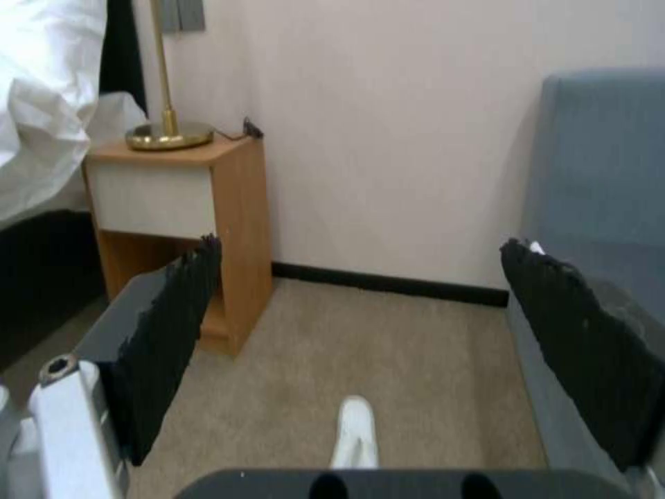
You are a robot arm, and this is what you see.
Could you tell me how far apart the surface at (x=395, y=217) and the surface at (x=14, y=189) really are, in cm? 100 centimeters
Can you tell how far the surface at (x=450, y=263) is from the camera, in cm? 115 centimeters
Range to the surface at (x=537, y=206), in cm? 88 centimeters
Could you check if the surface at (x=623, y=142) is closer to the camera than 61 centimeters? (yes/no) no
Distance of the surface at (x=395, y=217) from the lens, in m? 1.15 meters
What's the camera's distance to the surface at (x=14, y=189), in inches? 28 inches
